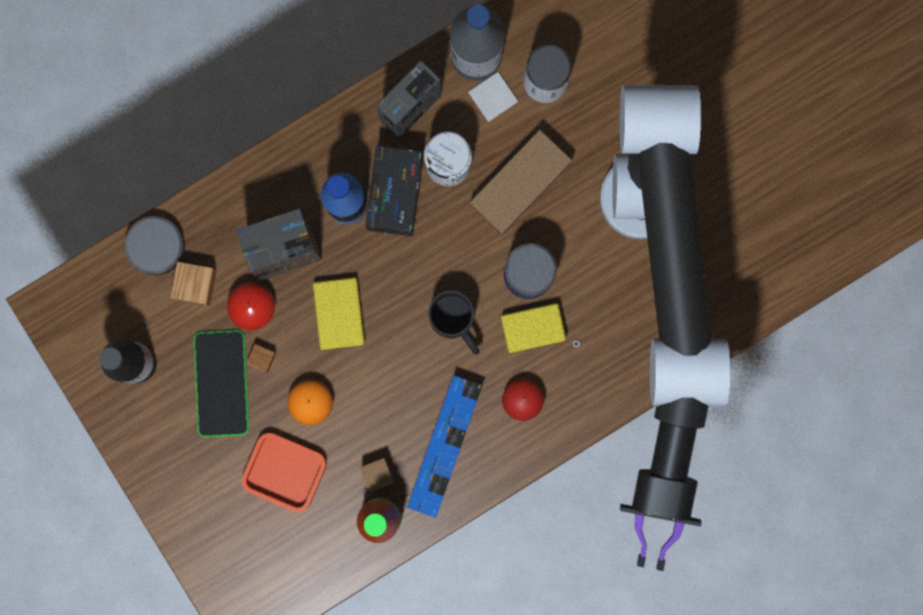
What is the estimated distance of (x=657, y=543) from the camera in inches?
143.59

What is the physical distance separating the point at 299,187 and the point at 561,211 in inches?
15.32

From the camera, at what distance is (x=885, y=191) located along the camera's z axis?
3042 mm

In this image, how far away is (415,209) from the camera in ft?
9.877

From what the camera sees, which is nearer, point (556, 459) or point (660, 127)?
point (660, 127)

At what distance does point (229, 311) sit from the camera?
2983mm

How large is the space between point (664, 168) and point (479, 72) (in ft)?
1.258

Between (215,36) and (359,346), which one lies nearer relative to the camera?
(359,346)

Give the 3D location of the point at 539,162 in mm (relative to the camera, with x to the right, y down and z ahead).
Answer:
(115, -212, 2999)

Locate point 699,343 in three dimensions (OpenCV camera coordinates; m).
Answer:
(0.321, 0.049, 2.765)

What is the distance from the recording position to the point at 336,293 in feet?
9.859

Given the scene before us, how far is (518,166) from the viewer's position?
9.839 ft

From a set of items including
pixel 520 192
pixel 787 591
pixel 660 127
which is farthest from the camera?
pixel 787 591

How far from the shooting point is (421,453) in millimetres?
3021

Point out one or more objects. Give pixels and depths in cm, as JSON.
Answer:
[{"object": "jar", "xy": [448, 159], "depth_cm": 292.4}, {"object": "phone", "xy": [221, 383], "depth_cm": 301.8}]

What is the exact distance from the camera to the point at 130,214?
367.8 cm

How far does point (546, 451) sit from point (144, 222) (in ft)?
2.226

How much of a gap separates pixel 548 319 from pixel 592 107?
326mm
